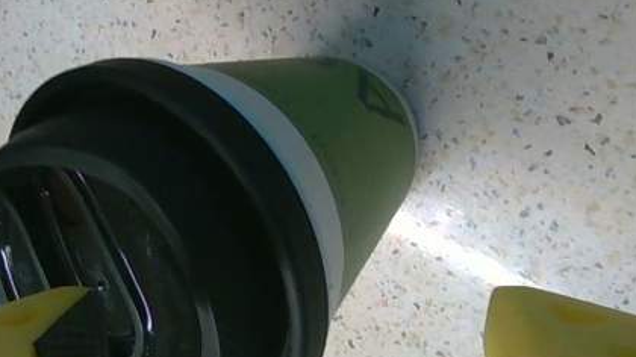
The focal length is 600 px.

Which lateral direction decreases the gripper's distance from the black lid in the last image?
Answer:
left
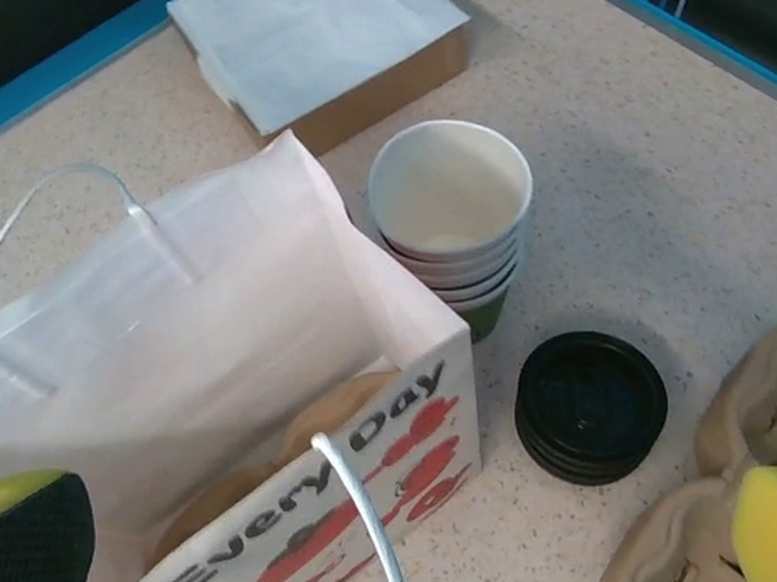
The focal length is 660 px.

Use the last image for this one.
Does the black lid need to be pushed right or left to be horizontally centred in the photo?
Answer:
left
